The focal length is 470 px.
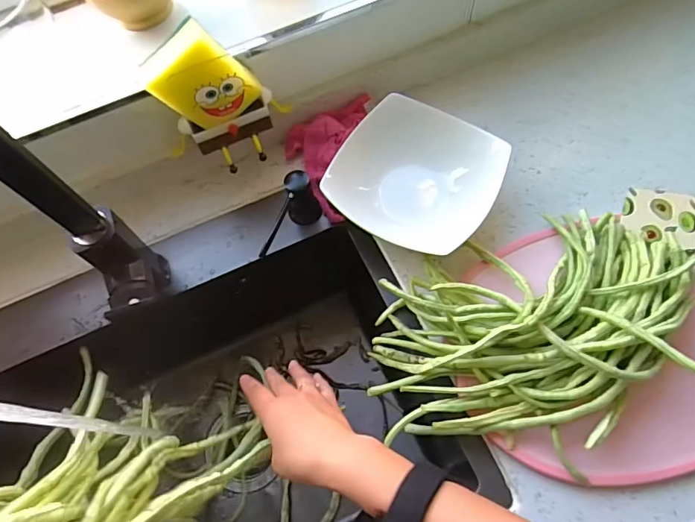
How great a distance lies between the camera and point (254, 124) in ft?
1.663

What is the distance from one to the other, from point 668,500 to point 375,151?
1.371 ft

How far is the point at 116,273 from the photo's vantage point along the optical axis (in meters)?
0.445

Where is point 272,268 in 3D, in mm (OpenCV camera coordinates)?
(-108, 10, 677)

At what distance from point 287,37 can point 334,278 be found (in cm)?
33.4

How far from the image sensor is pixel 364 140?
1.682ft

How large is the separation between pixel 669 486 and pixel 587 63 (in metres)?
0.467

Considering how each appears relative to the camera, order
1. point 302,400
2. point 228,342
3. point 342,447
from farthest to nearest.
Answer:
point 228,342 → point 302,400 → point 342,447

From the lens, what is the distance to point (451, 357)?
42.8cm

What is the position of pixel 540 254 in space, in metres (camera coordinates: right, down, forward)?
(0.197, -0.006, 0.488)

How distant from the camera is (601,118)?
0.560 m

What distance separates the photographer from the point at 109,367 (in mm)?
575

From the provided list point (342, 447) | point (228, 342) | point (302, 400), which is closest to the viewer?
point (342, 447)

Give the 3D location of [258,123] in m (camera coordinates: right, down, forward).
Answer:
(-0.097, -0.148, 0.509)

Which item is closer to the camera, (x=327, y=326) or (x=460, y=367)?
(x=460, y=367)

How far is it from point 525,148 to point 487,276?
0.564 feet

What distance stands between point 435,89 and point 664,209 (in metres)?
0.287

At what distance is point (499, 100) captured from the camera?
57.9 centimetres

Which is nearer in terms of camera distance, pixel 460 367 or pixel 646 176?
pixel 460 367

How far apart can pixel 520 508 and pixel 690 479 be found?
0.150 meters

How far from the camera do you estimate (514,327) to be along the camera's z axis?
1.353ft

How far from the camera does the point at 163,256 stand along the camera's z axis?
1.734 ft

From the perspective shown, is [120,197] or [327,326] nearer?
[120,197]
